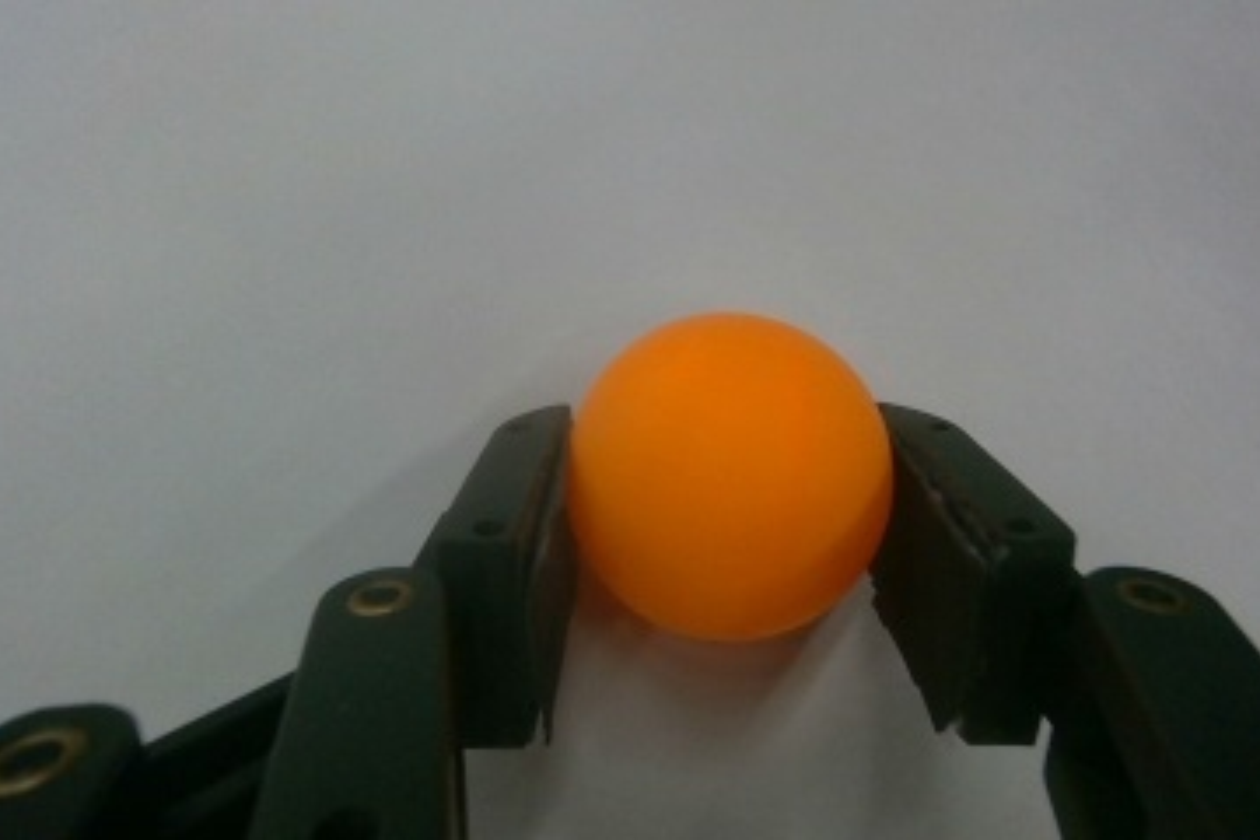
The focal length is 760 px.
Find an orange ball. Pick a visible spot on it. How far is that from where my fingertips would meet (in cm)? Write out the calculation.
Where the fingertips would meet: at (712, 470), depth ~ 11.4 cm
Orange ball: at (733, 467), depth ~ 6.8 cm
Ahead = object depth - fingertip depth = 6.8 - 11.4 = -4.6 cm
Right of the fingertips ~ -0.2 cm
Down from the fingertips ~ -0.3 cm
Total distance = sqrt(ahead**2 + right**2 + down**2) = sqrt((-4.6)**2 + (-0.2)**2 + (-0.3)**2) = 4.6 cm
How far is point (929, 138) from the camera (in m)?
0.166
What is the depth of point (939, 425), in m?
0.091
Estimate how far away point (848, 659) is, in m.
0.107
